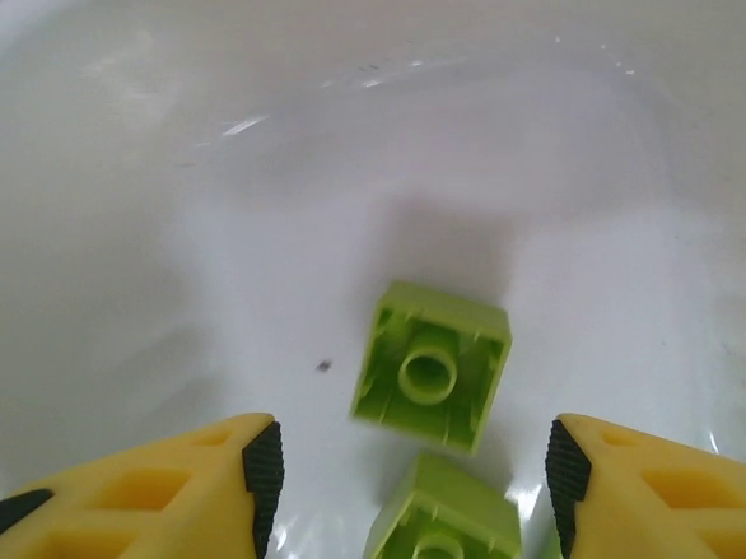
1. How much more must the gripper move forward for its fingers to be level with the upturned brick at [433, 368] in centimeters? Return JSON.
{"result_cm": 2.7}
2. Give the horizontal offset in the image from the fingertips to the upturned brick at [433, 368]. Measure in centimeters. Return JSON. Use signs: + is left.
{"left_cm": -0.5}
